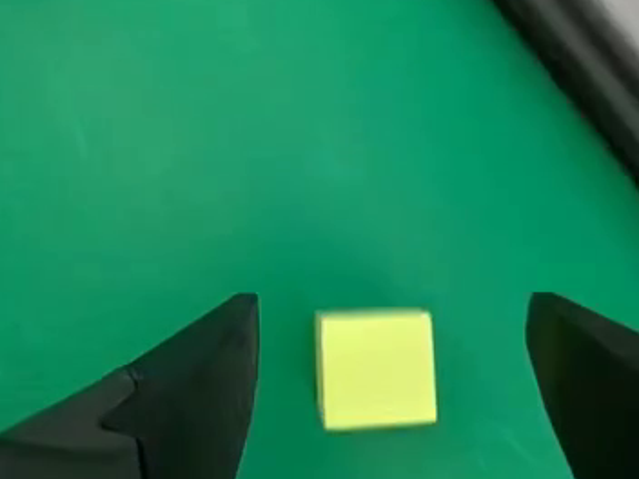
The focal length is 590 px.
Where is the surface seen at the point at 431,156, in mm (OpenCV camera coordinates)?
(37, -27, 192)

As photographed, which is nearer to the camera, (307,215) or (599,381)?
(599,381)

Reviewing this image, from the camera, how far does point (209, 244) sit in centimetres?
18.5

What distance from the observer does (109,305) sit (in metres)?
0.182

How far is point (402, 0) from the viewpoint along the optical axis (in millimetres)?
196

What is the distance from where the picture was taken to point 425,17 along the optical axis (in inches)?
7.71

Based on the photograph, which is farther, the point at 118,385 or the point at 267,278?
the point at 267,278

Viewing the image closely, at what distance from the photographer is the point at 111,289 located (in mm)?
182

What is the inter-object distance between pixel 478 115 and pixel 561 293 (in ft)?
0.211

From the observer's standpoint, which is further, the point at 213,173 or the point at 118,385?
the point at 213,173

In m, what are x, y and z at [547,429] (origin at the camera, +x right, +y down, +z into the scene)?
(0.072, 0.060, 0.186)

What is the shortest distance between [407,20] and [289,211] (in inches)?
3.00

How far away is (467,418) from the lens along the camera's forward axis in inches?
7.26

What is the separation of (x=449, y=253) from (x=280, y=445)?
0.259 ft

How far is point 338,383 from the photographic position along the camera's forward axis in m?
0.155

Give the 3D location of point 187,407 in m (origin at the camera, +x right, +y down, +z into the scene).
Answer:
(-0.015, 0.020, 0.071)

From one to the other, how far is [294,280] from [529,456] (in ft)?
0.300

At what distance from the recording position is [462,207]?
0.191 meters

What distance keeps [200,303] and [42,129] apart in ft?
0.241

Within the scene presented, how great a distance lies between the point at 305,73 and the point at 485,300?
94 mm

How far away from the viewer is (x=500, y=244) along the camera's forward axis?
190 millimetres
